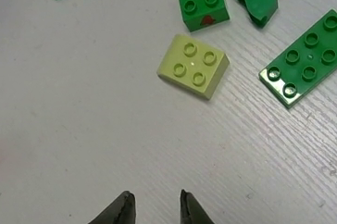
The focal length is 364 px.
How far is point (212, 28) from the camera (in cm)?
27.3
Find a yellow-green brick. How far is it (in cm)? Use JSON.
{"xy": [193, 66], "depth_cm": 25.5}
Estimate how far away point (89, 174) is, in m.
0.296
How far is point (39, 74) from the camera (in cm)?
32.0
